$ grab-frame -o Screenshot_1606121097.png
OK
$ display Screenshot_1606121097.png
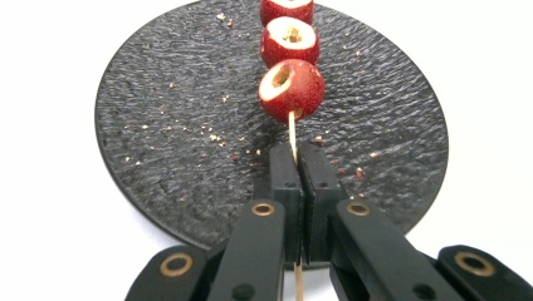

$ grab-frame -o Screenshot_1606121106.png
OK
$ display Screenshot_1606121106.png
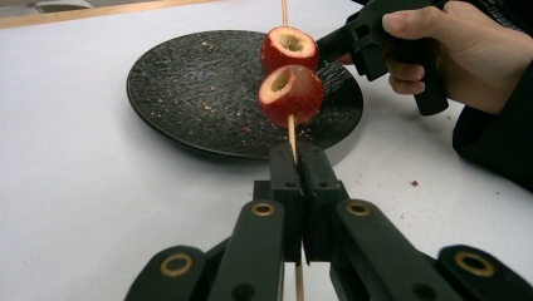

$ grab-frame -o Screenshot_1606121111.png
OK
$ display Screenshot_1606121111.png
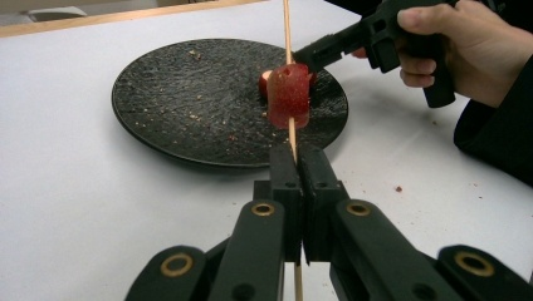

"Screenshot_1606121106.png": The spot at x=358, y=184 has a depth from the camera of 205 millimeters.
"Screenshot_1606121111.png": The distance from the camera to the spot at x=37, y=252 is 148 millimeters.
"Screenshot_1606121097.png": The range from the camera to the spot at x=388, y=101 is 186 millimeters.
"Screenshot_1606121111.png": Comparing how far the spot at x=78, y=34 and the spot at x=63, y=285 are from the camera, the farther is the spot at x=78, y=34.
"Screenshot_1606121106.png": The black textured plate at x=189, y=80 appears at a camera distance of 253 millimeters.
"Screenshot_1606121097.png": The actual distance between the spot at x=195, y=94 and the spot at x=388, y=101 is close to 128 millimeters.
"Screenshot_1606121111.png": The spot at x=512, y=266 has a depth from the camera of 175 millimeters.
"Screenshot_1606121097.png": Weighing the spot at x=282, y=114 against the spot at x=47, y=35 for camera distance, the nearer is the spot at x=282, y=114.
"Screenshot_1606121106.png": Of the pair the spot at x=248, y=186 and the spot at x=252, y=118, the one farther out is the spot at x=252, y=118.
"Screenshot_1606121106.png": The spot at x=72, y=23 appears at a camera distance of 332 millimeters.
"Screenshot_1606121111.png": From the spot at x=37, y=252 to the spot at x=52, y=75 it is 198 millimeters.
